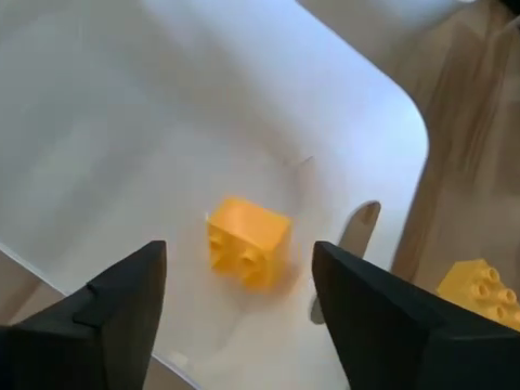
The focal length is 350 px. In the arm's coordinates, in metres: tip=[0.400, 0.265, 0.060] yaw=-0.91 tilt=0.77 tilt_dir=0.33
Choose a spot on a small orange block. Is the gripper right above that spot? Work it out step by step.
Small orange block: pixel (248, 231)
Going straight down, the gripper lands at: (191, 287)
Error right in the image ≈ 0.017 m
Error up in the image ≈ 0.021 m
Image right, in the arm's axes = (cos(yaw), sin(yaw)) = (cos(-0.91), sin(-0.91)) = (0.614, -0.790)
Image up, in the arm's axes = (-sin(yaw), cos(yaw)) = (0.790, 0.614)
Move = error right · image right + error up · image up = 0.017 · (0.614, -0.790) + 0.021 · (0.790, 0.614) = (0.027, -0.001) m
Target = tip + move = (0.400, 0.265) + (0.027, -0.001) = (0.427, 0.264) m
Length of the move = √(0.027² + (-0.001)²) = 0.027 m
Lined up (within 0.02 m)? 0.027 ≥ 0.02, so no
